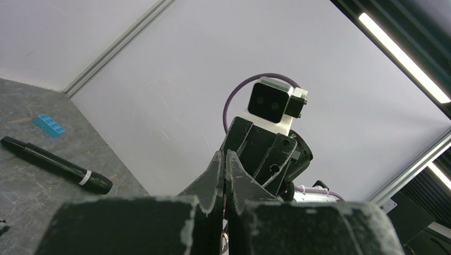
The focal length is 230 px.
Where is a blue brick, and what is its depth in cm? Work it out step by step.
Pixel: (46, 122)
Edges: (38, 116), (59, 134)
Apparent size = √((59 − 38)² + (134 − 116)²) = 28 px
Actual size ≈ 6.7 cm
Depth = focal length × actual size ÷ apparent size = 230 × 6.7 ÷ 28 = 55.0 cm
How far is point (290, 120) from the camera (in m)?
0.264
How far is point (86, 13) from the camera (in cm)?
66.2
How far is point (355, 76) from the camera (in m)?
0.791
